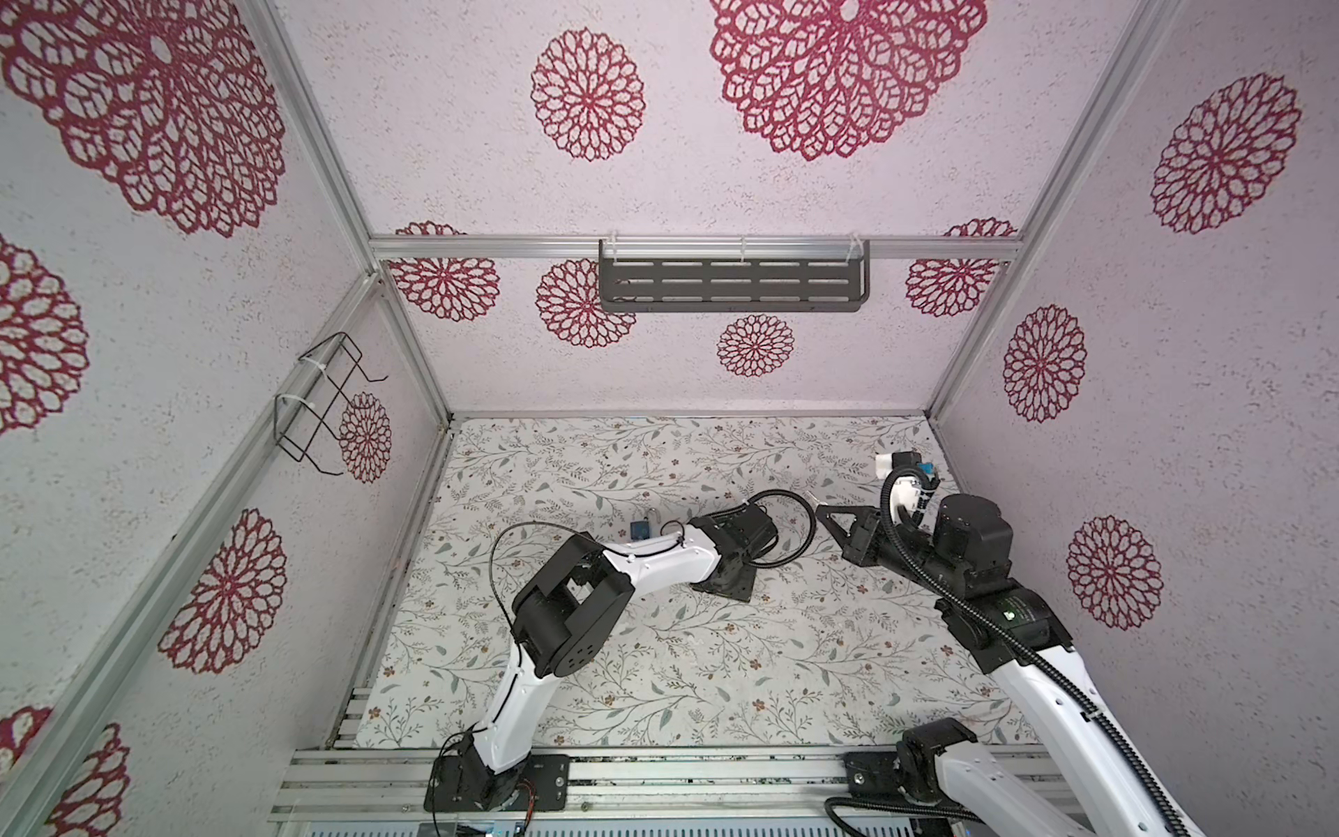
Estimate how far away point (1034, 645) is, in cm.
48.2
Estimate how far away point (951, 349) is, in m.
1.156
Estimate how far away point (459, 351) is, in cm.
113.4
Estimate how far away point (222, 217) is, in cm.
65.1
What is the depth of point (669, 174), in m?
0.872
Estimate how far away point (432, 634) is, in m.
0.901
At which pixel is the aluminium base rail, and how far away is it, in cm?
(648, 786), 76.6 cm
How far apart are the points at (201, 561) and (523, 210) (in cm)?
69.6
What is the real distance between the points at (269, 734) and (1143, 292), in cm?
138.8
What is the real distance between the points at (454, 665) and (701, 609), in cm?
42.6
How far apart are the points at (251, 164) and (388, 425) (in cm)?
47.6
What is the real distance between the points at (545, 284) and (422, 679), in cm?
74.4
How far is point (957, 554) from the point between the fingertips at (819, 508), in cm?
19.7
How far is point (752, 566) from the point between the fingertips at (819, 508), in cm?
20.1
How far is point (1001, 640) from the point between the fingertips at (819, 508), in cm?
26.9
